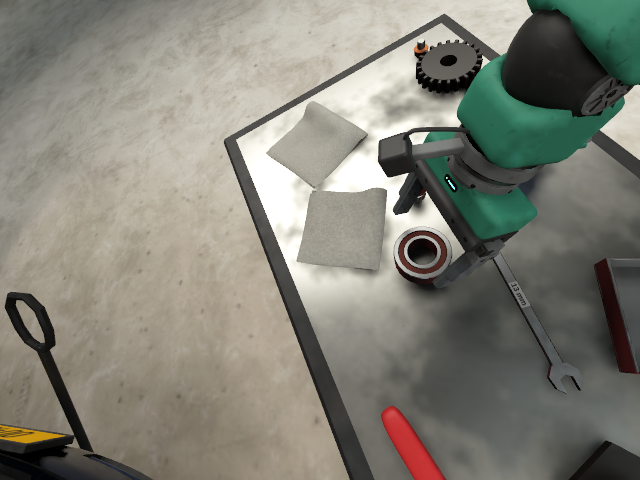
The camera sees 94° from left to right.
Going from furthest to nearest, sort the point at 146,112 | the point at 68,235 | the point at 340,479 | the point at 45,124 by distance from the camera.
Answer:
the point at 45,124
the point at 146,112
the point at 68,235
the point at 340,479

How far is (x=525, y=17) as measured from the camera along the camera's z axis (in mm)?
1773

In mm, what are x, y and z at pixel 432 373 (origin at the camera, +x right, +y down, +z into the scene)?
(137, 162, 364)

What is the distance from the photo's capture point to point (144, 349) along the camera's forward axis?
159.7 centimetres

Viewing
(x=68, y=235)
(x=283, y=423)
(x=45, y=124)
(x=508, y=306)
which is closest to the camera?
(x=508, y=306)

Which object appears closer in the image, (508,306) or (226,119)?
(508,306)

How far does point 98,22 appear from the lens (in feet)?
11.268

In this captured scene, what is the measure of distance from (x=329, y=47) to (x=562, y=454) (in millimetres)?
2450

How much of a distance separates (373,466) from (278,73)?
7.862 feet

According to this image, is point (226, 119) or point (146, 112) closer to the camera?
point (226, 119)

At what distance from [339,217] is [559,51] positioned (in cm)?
33.8

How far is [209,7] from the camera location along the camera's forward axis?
2863 millimetres

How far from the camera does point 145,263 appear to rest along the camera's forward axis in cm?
182.9

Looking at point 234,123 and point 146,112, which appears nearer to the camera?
point 234,123

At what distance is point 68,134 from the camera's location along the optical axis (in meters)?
2.658

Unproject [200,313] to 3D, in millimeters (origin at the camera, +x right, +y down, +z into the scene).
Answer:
(-634, 390, 1590)

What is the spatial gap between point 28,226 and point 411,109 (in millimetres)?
2974

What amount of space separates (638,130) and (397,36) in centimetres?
142.2

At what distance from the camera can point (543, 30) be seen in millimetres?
166

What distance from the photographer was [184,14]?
2.945 m

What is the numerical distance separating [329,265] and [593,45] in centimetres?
35.4

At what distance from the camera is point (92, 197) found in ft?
7.281

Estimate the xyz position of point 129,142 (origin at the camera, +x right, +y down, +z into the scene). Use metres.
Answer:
(-1.501, -0.768, 2.362)
